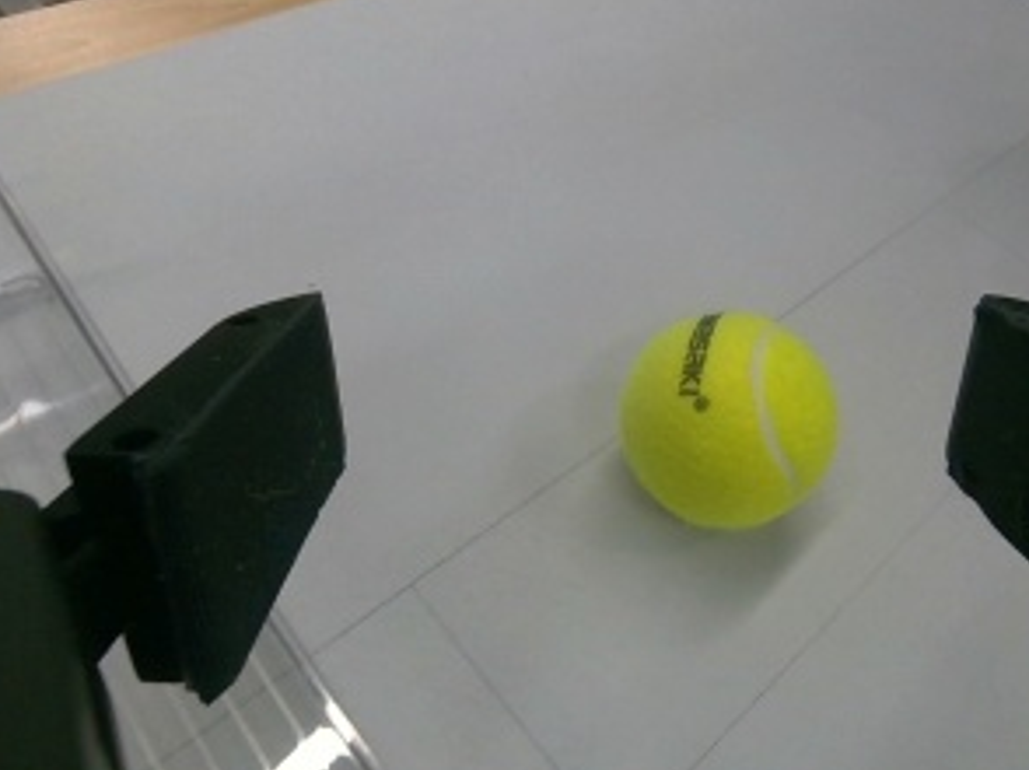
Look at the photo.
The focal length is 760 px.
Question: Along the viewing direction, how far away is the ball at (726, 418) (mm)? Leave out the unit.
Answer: 208

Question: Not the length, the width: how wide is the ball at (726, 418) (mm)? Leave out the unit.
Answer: 63

